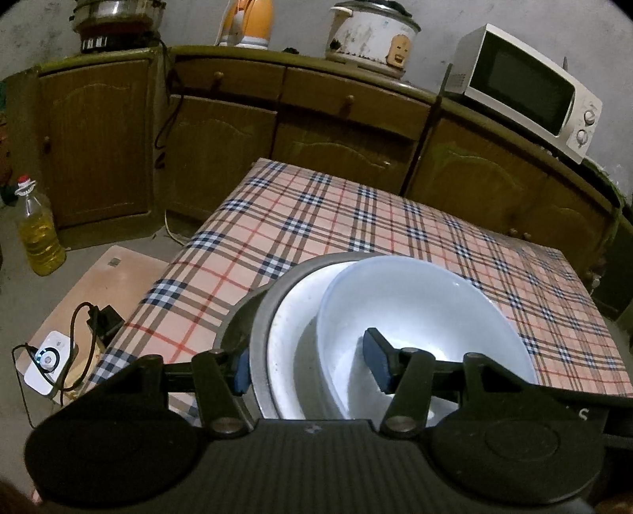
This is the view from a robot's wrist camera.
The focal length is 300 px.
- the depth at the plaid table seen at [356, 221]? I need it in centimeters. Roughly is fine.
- Approx. 51 centimeters
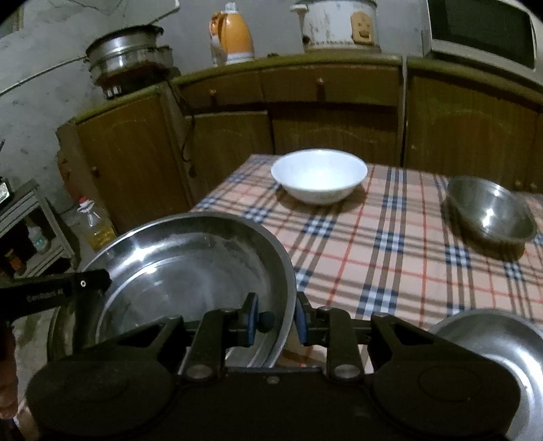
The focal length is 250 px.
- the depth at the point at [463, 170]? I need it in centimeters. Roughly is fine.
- Approx. 51 centimeters
